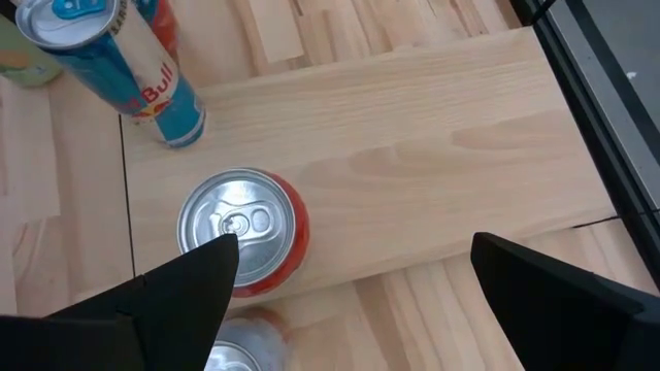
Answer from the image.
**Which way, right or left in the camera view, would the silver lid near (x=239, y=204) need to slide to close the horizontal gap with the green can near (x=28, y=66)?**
left

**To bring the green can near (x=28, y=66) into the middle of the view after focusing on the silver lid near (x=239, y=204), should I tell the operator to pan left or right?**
left

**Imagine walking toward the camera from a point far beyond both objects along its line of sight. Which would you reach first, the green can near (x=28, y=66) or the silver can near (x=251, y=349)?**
the green can

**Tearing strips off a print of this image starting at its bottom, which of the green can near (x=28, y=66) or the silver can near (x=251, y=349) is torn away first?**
the silver can

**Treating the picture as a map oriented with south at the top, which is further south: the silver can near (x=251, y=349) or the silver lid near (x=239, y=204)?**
the silver lid

